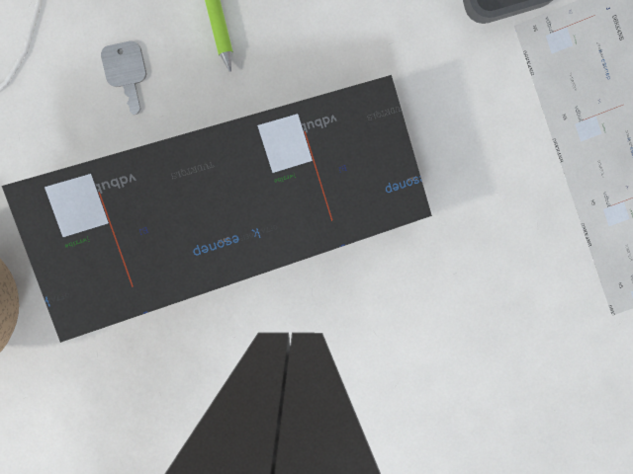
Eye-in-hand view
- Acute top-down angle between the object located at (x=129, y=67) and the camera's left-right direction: 79°
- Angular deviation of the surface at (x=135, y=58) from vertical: 90°
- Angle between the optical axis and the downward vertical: 7°
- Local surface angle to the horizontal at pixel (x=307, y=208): 14°
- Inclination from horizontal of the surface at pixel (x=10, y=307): 83°
